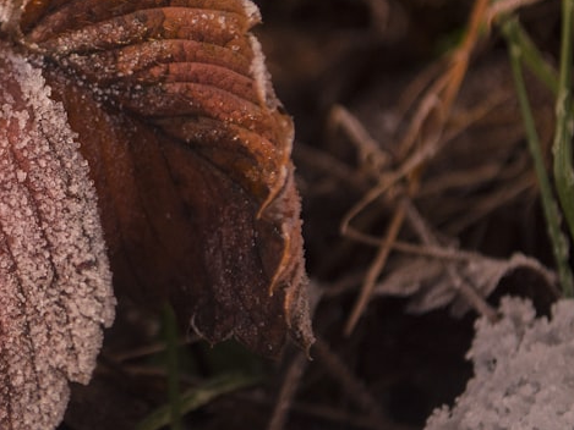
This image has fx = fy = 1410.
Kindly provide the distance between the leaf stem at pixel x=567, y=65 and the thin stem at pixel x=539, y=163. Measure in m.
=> It comes to 0.012 m.
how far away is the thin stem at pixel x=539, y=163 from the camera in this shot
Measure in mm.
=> It's 157 mm away.
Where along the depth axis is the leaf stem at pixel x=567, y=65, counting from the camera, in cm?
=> Maybe 15.8 cm.
